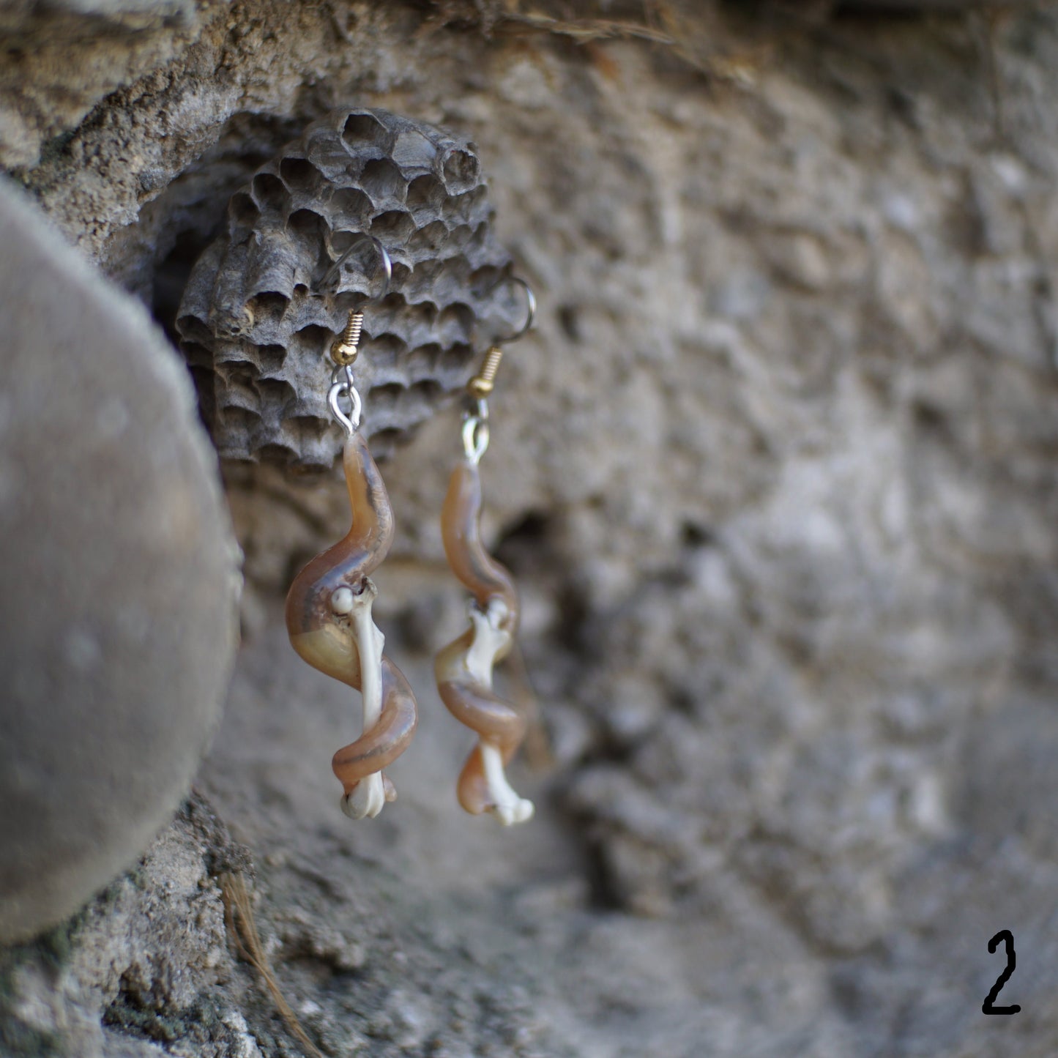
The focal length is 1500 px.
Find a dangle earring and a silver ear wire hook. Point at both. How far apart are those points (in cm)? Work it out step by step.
Dangle earring: at (351, 596), depth ≈ 15.7 cm
Silver ear wire hook: at (351, 344), depth ≈ 16.2 cm
Difference in the image plane ≈ 2.7 cm
Depth difference = 16.2 - 15.7 = 0.5 cm
Distance = √(difference in the image plane² + depth difference²) = √(2.7² + 0.5²) = 2.7 cm
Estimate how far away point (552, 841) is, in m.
0.205
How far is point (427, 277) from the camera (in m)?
0.169
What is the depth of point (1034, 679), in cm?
23.3
